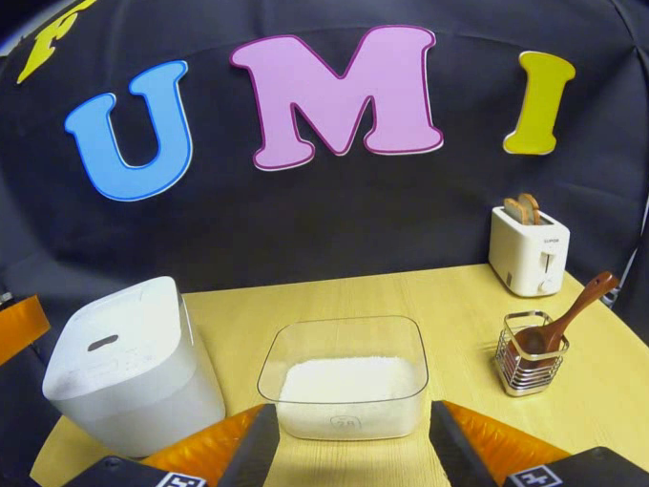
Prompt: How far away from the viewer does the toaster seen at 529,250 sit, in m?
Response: 0.507

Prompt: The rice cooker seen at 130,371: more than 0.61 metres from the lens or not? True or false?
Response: False.

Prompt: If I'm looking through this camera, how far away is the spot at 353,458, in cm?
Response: 28.4

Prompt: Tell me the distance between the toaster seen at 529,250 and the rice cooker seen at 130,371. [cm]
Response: 67.0

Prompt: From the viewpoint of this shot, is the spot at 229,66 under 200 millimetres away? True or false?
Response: False.

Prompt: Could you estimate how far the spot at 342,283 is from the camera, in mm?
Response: 753

